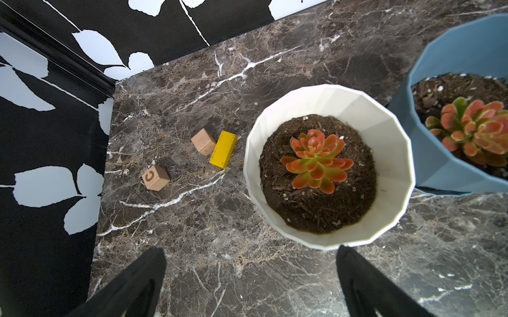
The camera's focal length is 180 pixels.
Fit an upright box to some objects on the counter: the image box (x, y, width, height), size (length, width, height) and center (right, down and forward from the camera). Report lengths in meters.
wooden cube: [191, 128, 25, 28]; [0.033, 0.032, 0.030]; [-0.084, -0.025, 0.316] m
wooden cube: [142, 165, 28, 26]; [0.035, 0.033, 0.030]; [-0.174, 0.034, 0.322] m

